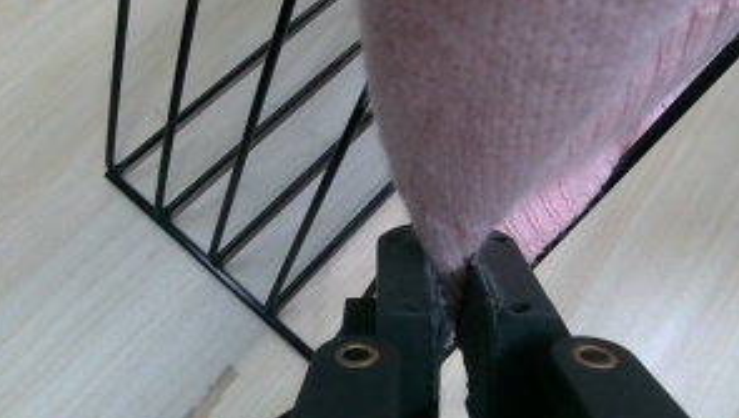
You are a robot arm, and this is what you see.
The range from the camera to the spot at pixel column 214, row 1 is 29.2 cm.
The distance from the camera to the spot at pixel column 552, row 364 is 7.0 cm.
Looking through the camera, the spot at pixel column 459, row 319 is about 10.0 cm away.
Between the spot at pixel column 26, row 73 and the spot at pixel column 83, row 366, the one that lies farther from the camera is the spot at pixel column 26, row 73.
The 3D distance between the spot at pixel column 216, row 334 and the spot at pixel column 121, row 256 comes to 5.3 cm.
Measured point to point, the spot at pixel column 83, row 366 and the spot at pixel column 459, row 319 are 17.8 cm apart.
